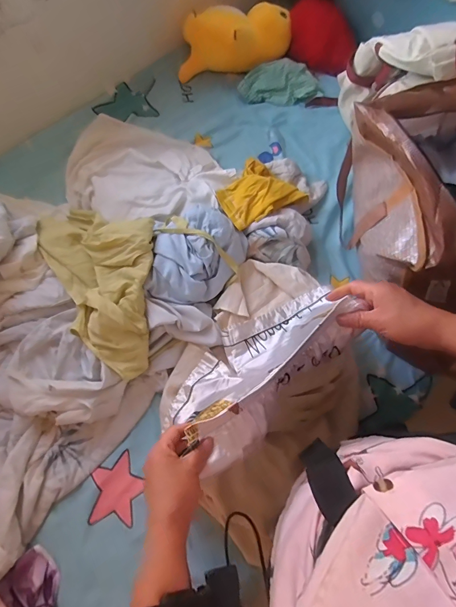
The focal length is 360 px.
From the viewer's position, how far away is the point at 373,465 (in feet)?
0.97

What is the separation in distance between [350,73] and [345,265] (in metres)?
0.53

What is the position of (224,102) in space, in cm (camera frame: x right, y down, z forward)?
(-1.2, -62.5, 108.1)

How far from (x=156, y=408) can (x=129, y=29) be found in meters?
1.11

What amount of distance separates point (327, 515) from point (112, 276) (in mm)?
651

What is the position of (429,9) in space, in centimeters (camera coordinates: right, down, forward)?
(52.9, -77.3, 91.2)

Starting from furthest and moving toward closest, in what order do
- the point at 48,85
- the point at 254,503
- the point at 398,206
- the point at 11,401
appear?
1. the point at 48,85
2. the point at 11,401
3. the point at 254,503
4. the point at 398,206

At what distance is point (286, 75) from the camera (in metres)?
1.05

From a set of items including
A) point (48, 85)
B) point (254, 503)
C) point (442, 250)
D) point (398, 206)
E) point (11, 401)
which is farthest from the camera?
point (48, 85)

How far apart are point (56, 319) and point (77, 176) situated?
437 millimetres

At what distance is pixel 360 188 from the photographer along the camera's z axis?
2.488ft

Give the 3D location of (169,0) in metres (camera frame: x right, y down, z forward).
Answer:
(-0.180, -0.941, 1.074)

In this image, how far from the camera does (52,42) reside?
93.1cm

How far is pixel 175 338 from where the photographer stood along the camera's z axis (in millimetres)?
789

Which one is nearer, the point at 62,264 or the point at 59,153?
the point at 62,264

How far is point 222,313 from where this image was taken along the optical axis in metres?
0.79

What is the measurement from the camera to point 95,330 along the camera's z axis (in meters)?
0.73

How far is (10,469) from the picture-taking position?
0.73 m

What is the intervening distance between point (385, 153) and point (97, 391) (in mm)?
710

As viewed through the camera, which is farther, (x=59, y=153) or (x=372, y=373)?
(x=59, y=153)

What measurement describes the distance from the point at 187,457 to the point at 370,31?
4.413ft

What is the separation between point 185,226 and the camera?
2.646 feet

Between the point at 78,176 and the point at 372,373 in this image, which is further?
the point at 78,176
